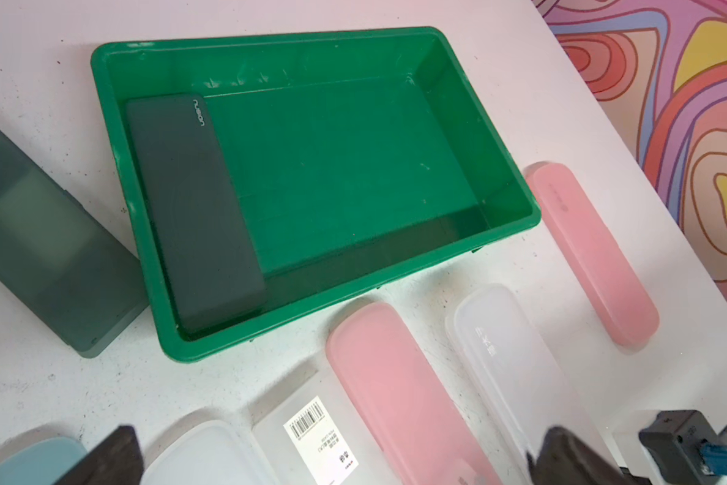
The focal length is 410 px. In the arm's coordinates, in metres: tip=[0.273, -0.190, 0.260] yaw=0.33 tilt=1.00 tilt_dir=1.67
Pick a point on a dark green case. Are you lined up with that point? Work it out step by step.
Dark green case: at (9, 225)
Going straight down, the gripper lands at: (228, 453)
Gap right in the picture: about -0.170 m
Gap up in the picture: about 0.134 m
Picture right, in the arm's axes = (cos(yaw), sin(yaw)) = (cos(0.33), sin(0.33)) = (0.946, 0.324)
Picture up, in the arm's axes = (-sin(yaw), cos(yaw)) = (-0.324, 0.946)
Move = gap right * picture right + gap up * picture up = -0.170 * (0.946, 0.324) + 0.134 * (-0.324, 0.946) = (-0.204, 0.072) m
Goal = tip + move = (0.273, -0.190) + (-0.204, 0.072) = (0.069, -0.118) m
Distance to move = sqrt((-0.204)^2 + 0.072^2) = 0.216 m
Lined up (within 0.02 m)? 0.216 >= 0.02, so no
